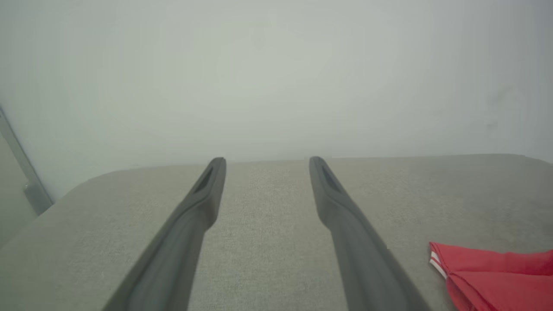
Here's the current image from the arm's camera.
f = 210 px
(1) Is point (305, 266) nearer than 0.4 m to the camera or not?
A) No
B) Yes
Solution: B
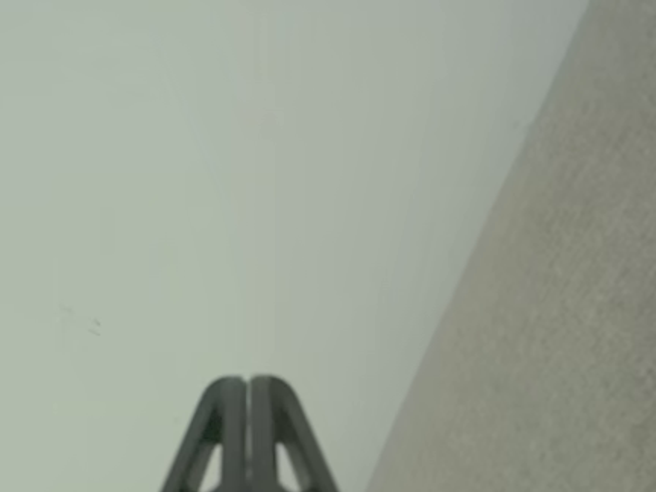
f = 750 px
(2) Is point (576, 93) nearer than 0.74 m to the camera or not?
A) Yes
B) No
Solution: A
